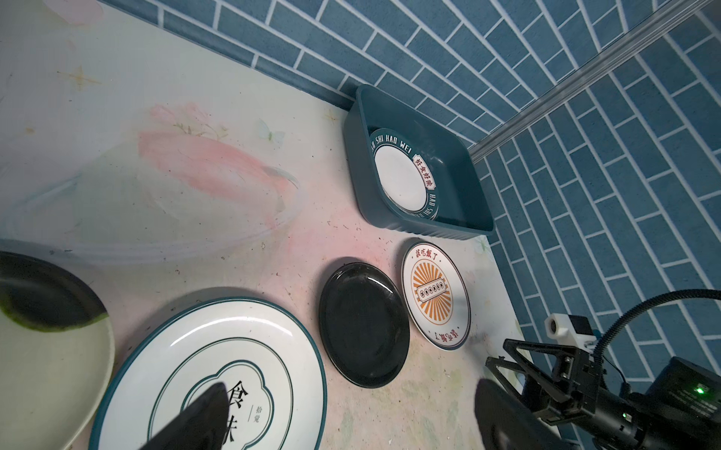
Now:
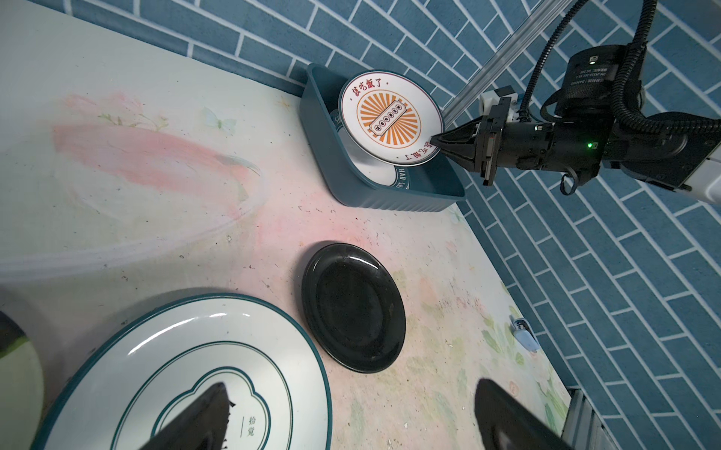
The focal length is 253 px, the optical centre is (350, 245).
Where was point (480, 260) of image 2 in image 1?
[498, 294]
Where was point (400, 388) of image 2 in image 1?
[391, 407]
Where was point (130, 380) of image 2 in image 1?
[172, 358]
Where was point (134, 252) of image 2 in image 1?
[187, 249]
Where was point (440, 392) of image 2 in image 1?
[428, 418]
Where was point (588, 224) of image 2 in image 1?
[621, 282]
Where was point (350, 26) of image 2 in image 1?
[406, 51]
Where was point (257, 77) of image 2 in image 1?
[309, 88]
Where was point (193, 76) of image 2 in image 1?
[254, 88]
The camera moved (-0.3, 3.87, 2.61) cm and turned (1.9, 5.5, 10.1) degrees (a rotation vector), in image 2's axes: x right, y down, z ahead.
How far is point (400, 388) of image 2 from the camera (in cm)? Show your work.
Same point in image 1: (391, 407)
Lens distortion: small, but non-square pixels can throw off triangulation
Estimated depth ≈ 30.5 cm
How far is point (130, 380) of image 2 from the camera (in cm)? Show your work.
Same point in image 1: (172, 358)
Lens distortion: small, but non-square pixels can throw off triangulation
Estimated depth ≈ 17.5 cm
